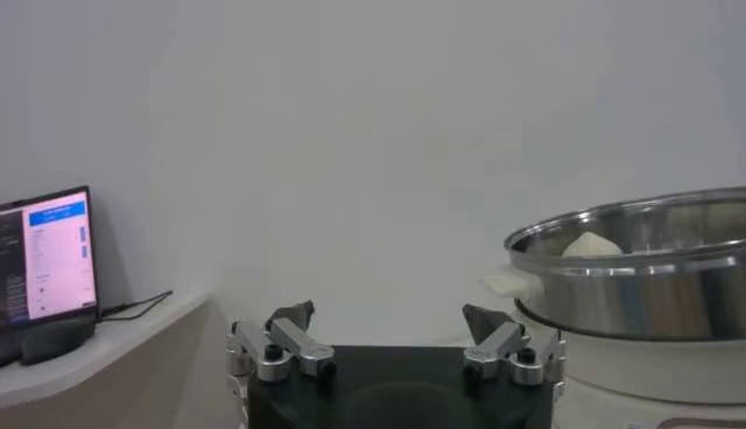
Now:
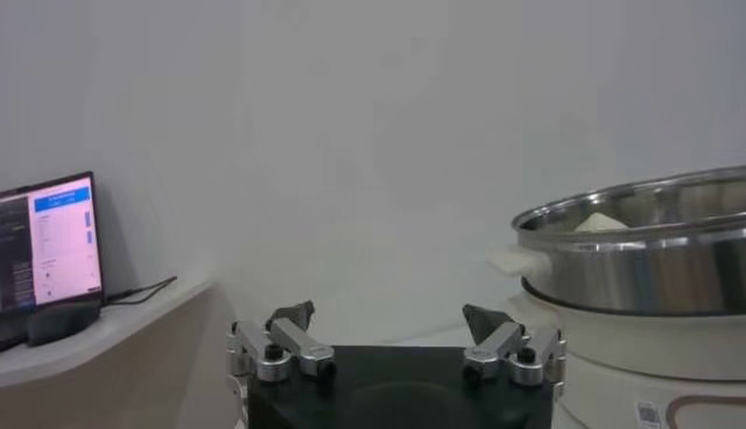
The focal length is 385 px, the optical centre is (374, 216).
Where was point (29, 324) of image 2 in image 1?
[23, 342]
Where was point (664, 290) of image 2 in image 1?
[653, 316]
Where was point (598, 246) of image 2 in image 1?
[589, 271]
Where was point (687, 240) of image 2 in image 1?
[674, 268]
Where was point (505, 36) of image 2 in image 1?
[498, 56]
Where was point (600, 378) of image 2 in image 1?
[592, 399]
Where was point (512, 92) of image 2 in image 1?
[505, 110]
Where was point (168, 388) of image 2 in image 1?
[162, 403]
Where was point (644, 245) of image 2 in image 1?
[633, 271]
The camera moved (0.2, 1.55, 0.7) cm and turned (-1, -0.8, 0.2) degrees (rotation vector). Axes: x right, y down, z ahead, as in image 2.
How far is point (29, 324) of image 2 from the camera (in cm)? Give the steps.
Match in image 1: (23, 342)
Lens distortion: small
Corrected for the turn = (23, 342) rotated by (1, 0.8, -0.2) degrees = (35, 334)
Parallax in y = 334 − 324 = 10 px
Pixels from centre = 334 − 216 = 118 px
Depth = (focal length × move down − pixels from centre × move ahead) ÷ parallax = (385 × 1.55 − 118 × 0.7) ÷ 10 = (596.75 − 82.6) ÷ 10 = 514.15 ÷ 10 = 51.4 cm
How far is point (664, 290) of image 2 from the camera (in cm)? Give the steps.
Match in image 1: (653, 316)
Lens distortion: small
Corrected for the turn = (653, 316) rotated by (1, 0.8, -0.2) degrees = (660, 309)
Parallax in y = 309 − 290 = 19 px
Pixels from centre = 309 − 216 = 93 px
Depth = (focal length × move down − pixels from centre × move ahead) ÷ parallax = (385 × 1.55 − 93 × 0.7) ÷ 19 = (596.75 − 65.1) ÷ 19 = 531.65 ÷ 19 = 28.0 cm
